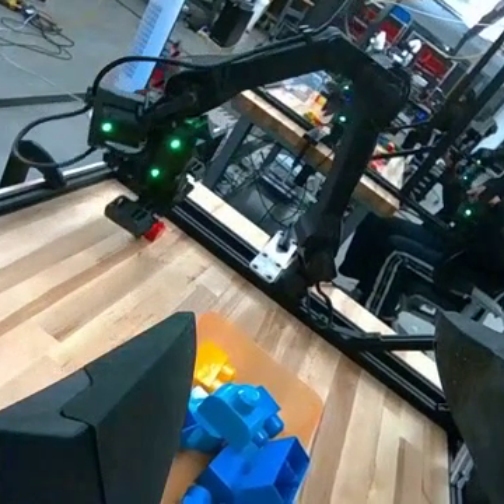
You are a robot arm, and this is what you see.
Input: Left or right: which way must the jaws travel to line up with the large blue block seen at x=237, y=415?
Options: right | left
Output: left
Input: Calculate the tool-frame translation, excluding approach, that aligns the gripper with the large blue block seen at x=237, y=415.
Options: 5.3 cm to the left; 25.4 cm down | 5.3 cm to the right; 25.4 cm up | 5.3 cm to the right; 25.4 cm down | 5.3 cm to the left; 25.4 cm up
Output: 5.3 cm to the left; 25.4 cm down
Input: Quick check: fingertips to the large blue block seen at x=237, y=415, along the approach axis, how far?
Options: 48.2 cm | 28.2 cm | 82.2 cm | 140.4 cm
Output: 28.2 cm
